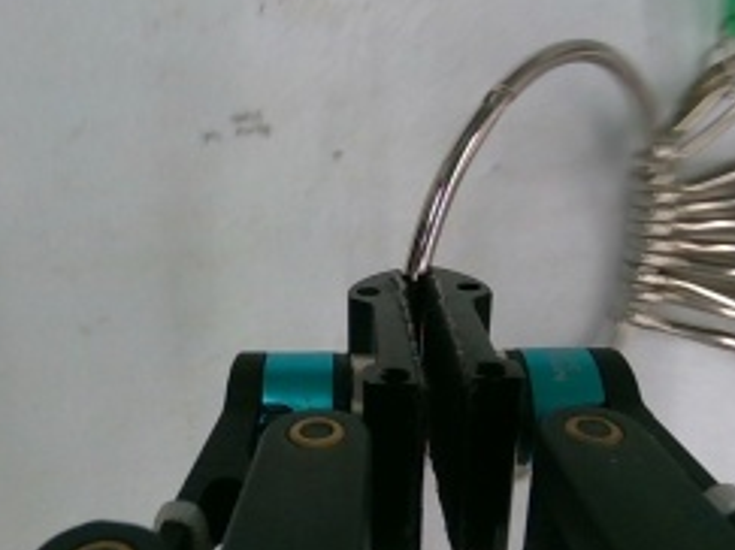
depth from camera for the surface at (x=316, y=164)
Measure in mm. approx. 154 mm
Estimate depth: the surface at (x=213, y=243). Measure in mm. approx. 151 mm
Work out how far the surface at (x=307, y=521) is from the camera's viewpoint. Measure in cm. approx. 5.6 cm
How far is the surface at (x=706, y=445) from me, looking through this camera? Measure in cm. approx. 16.9 cm
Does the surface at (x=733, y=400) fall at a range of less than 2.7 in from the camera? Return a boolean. false
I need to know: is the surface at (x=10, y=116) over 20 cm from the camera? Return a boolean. false
